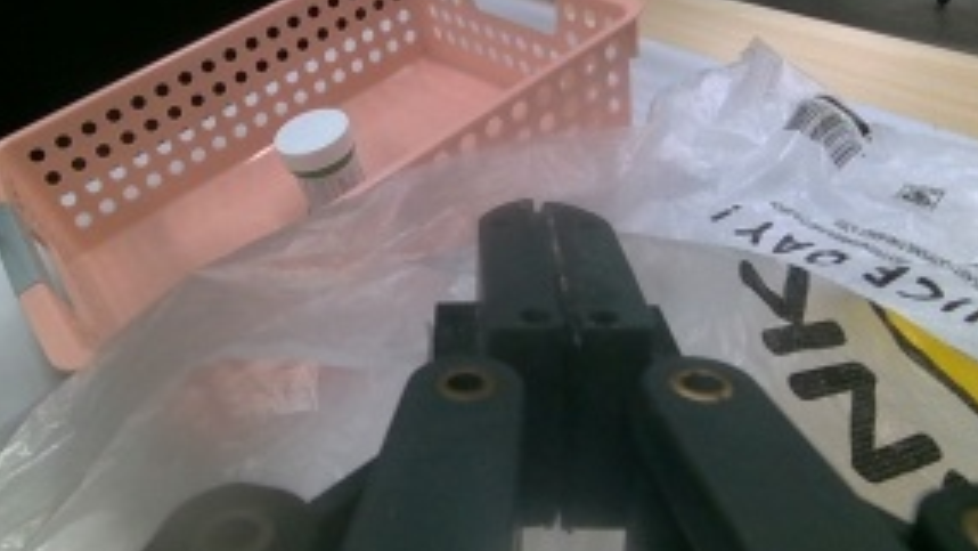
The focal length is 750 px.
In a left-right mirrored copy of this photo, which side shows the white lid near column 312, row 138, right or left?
right

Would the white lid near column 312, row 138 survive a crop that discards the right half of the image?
yes

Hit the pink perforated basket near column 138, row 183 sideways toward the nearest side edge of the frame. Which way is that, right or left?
left

